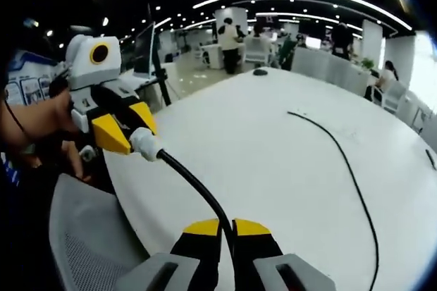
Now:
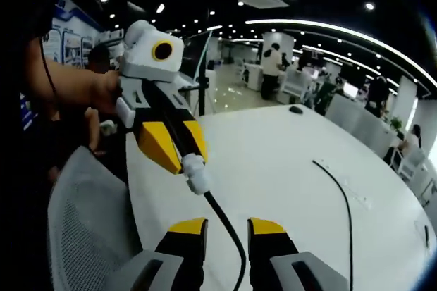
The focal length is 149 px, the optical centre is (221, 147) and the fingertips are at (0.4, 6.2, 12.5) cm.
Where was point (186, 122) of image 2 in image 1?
[132, 106]
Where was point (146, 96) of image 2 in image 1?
[94, 98]
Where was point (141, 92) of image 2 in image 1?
[90, 97]
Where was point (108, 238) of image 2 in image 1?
[112, 252]
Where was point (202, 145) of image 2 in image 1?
[150, 120]
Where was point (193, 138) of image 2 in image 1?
[139, 116]
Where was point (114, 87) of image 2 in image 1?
[68, 103]
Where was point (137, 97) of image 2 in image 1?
[87, 102]
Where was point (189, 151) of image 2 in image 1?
[136, 127]
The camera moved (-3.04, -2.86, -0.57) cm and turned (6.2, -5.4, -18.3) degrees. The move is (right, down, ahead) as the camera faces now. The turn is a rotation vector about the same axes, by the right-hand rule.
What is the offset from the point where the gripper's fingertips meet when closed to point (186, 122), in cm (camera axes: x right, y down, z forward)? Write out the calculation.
Match in image 1: (132, 106)
Lens distortion: too large to triangulate
Depth by eye: about 14.5 cm
Right of the camera = (x - centre x) * depth / focal length = (186 - 221) * 14.5 / 149 = -3.4 cm
Down from the camera = (y - centre y) * depth / focal length = (122 - 147) * 14.5 / 149 = -2.4 cm
From the fingertips = (right, down, depth) - fingertips = (-3.4, -2.4, 14.5) - (0.4, 6.2, 12.5) = (-3.8, -8.6, 2.0) cm
If I closed now, would that point be between the fingertips? no
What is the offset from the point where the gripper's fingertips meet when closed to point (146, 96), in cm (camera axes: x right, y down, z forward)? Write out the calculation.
Match in image 1: (94, 98)
Lens distortion: too large to triangulate
Depth by eye: about 15.0 cm
Right of the camera: about -8.6 cm
Down from the camera: about -5.9 cm
From the fingertips = (right, down, depth) - fingertips = (-8.6, -5.9, 15.0) - (0.4, 6.2, 12.5) = (-9.0, -12.1, 2.5) cm
If I closed now, would that point be between the fingertips? no
